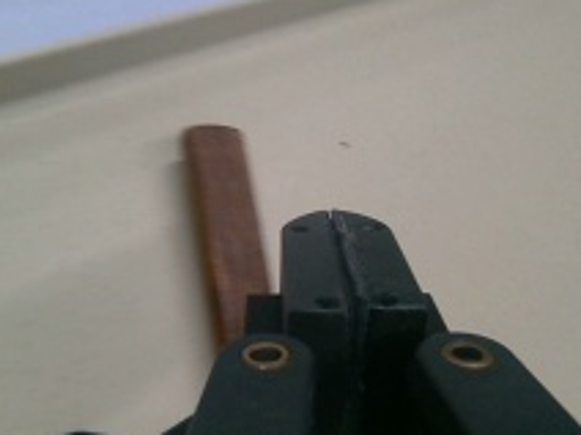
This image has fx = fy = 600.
Q1. Say which is nearer to the lens: the tray at column 576, row 149 or point column 500, row 367. Reply in plain English.
A1. Point column 500, row 367.

Q2. Which is more close to camera, point column 371, row 346 or point column 368, row 75? Reply in plain English.
A2. Point column 371, row 346 is the nearer one.

Q3. What is the direct line distance between the tray at column 576, row 149 and point column 108, row 124 (inches)? Reply in plain English.
A3. They're about 6.9 in apart.

Q4. Tell me the distance from the viewpoint to point column 286, row 198. Report lengths in inches. Reply in plain English.
A4. About 6.5 in from the camera.

Q5. What's the camera's distance to point column 119, row 138 (inches)? Reply in plain English.
A5. Approximately 6.1 in.

Q6. Please compare point column 108, row 124 and point column 291, row 86 and say which is nearer to the camera. Reply in plain English.
A6. Point column 108, row 124, I think.

Q7. How far do you reckon point column 119, row 138 is from point column 500, row 367 (inches)? Reply in plain English.
A7. It's about 4.6 in.

